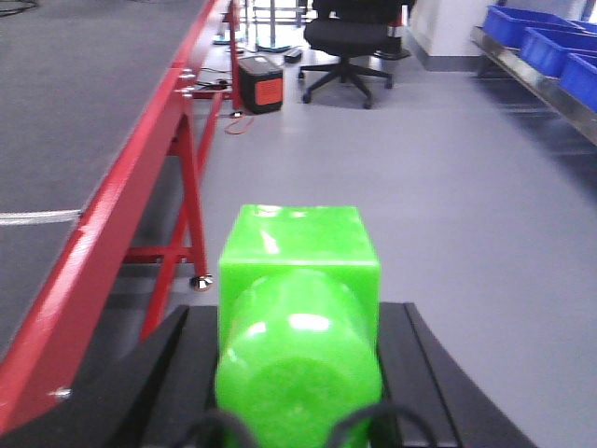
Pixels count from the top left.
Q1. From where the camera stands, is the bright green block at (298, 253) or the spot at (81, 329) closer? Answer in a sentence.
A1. Weighing the bright green block at (298, 253) against the spot at (81, 329) for camera distance, the nearer is the bright green block at (298, 253).

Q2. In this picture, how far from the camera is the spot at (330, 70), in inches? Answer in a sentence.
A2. The spot at (330, 70) has a depth from the camera of 119.9 in.

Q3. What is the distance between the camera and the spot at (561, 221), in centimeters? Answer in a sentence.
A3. The range from the camera to the spot at (561, 221) is 194.3 cm.

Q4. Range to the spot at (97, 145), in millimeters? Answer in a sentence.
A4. The spot at (97, 145) sits 825 mm from the camera.

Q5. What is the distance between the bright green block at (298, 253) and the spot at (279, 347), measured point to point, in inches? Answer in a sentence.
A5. In the real scene, the bright green block at (298, 253) and the spot at (279, 347) are separated by 0.9 in, point to point.

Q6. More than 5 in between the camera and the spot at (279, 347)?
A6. no

